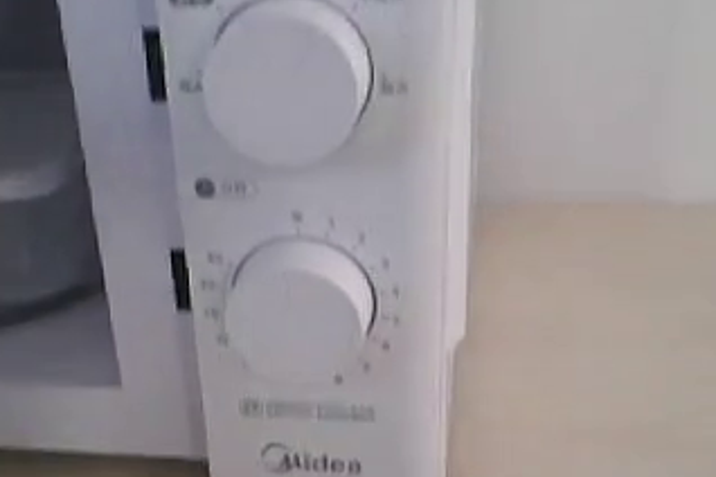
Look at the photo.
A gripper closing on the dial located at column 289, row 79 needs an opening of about 4.4 cm.
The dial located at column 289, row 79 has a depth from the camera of 29.7 cm.
